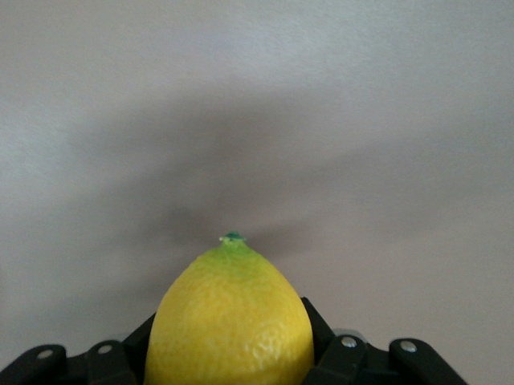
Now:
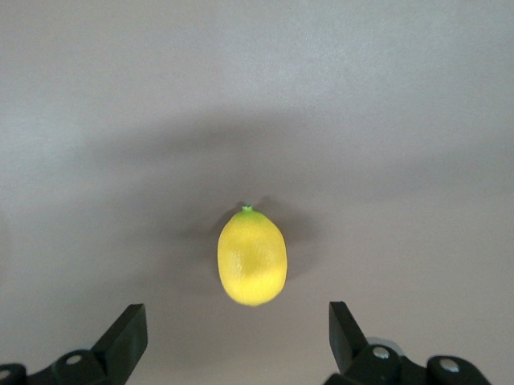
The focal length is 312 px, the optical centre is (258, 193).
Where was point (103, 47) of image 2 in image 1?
[103, 38]
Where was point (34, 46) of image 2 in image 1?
[21, 46]
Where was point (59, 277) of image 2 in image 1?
[86, 306]
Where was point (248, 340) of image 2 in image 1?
hidden
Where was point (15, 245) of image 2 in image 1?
[33, 277]
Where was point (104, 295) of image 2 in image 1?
[137, 321]
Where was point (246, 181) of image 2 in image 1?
[288, 179]
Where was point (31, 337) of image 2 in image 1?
hidden
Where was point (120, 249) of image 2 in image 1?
[150, 270]
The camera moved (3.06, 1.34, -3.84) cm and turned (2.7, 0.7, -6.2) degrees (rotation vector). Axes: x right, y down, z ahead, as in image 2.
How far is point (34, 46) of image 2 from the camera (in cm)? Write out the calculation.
In image 1: (21, 46)
Lens distortion: small
Corrected for the turn = (21, 46) rotated by (-2.7, -0.7, 6.2) degrees = (37, 38)
Disparity in y = 38 - 46 = -8 px, too small to triangulate
Depth by eye ~ 24.7 cm
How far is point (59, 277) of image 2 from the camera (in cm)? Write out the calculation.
In image 1: (86, 306)
Lens distortion: small
Corrected for the turn = (86, 306) rotated by (-2.7, -0.7, 6.2) degrees = (66, 304)
Disparity in y = 304 - 277 = 27 px
Pixels from centre = 304 - 193 = 111 px
Depth = (focal length * move down - pixels from centre * move ahead) / disparity = (312 * 1.34 - 111 * (-3.84)) / 27 = (418.08 - (-426.24)) / 27 = 844.32 / 27 = 31.3 cm
